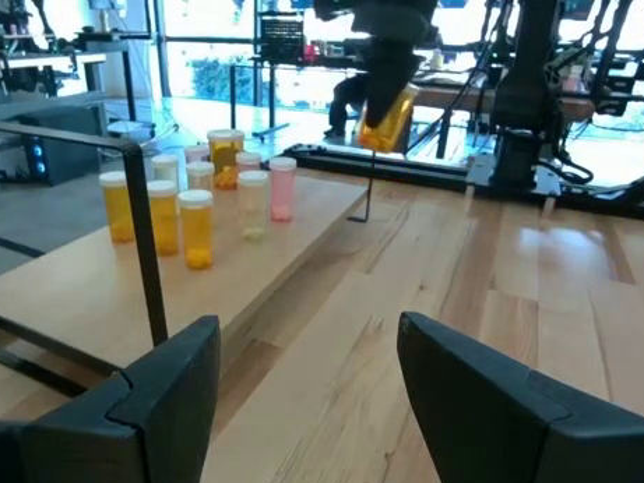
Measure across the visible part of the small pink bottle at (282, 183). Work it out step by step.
Physical size ≈ 6.3 cm
Edges: (282, 158), (282, 221)
Size in the image = 221 - 158 = 63 px
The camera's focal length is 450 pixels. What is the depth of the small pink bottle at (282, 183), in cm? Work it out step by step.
Distance from the camera = focal length * physical size / size in the image = 450 * 6.3 / 63 = 45.0 cm
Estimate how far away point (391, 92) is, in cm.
40.7
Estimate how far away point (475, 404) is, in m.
0.073
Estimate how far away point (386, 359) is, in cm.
34.6
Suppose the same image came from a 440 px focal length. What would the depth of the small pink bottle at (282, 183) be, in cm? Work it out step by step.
Distance from the camera = focal length * physical size / size in the image = 440 * 6.3 / 63 = 44.0 cm
